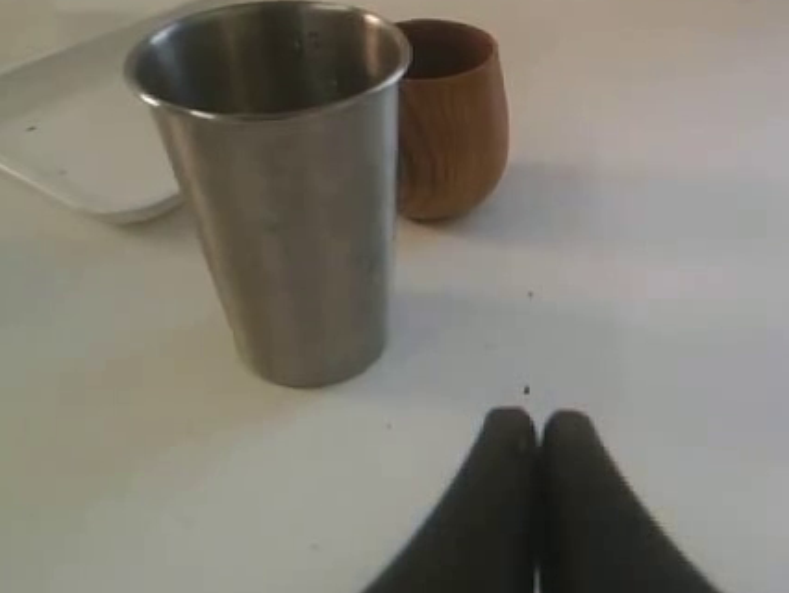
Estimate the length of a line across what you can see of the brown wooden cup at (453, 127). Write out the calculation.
Actual size ≈ 8.9 cm
Edges: (452, 20), (454, 217)
Apparent size = √((454 − 452)² + (217 − 20)²) = 197 px
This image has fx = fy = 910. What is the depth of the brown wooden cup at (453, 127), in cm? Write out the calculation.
Depth = focal length × actual size / apparent size = 910 × 8.9 / 197 = 41.1 cm
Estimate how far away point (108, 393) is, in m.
0.340
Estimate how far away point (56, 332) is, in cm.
36.8
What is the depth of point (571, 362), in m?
0.358
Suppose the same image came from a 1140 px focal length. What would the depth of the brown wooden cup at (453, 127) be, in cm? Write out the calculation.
Depth = focal length × actual size / apparent size = 1140 × 8.9 / 197 = 51.5 cm
